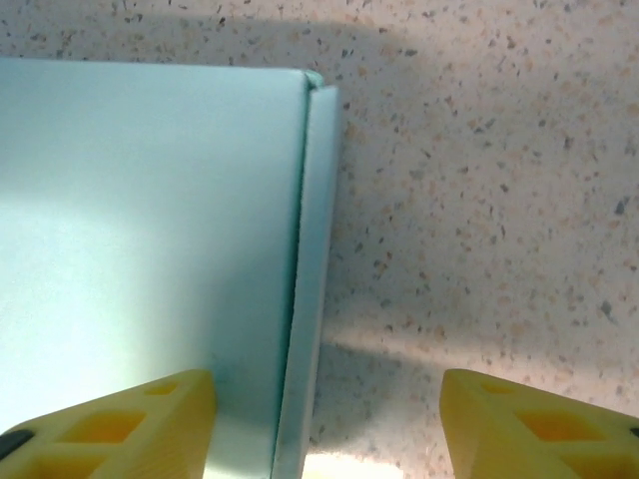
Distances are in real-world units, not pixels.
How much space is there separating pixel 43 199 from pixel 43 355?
0.135ft

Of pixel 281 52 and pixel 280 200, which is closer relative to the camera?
pixel 280 200

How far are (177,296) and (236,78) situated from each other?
54 mm

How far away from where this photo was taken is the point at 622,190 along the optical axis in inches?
4.66

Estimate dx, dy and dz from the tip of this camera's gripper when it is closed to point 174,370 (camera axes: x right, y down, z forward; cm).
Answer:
(-3.8, -0.3, 0.4)

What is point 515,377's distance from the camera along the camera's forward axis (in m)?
0.125

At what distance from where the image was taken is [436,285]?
5.00 inches

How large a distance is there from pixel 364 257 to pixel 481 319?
0.042 m

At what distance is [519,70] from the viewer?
0.397 feet

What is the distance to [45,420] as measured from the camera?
0.220ft

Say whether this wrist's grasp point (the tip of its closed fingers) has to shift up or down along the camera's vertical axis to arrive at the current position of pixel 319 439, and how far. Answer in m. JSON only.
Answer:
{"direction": "down", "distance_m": 0.033}

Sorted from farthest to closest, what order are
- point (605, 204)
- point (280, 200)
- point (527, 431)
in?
point (605, 204), point (280, 200), point (527, 431)

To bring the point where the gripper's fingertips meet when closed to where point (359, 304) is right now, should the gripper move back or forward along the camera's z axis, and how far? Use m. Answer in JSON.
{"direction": "forward", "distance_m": 0.038}

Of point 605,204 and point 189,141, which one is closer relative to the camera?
point 189,141

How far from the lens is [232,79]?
0.091 metres

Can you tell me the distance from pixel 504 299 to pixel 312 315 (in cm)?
7.0

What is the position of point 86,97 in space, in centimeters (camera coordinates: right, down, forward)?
(-5.8, -3.6, 9.6)

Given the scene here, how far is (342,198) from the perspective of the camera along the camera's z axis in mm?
130

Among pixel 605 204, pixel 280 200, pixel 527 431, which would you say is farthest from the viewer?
pixel 605 204

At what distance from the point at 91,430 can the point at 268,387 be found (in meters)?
0.037

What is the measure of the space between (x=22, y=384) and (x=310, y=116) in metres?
0.103

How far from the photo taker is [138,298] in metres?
0.097

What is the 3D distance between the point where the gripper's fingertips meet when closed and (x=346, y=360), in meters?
0.040

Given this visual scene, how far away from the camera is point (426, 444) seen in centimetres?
13.0

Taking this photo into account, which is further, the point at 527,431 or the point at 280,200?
the point at 280,200

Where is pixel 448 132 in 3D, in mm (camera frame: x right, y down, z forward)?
(41, -36, 125)

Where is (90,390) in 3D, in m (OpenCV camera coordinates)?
(-0.060, 0.038, 0.100)
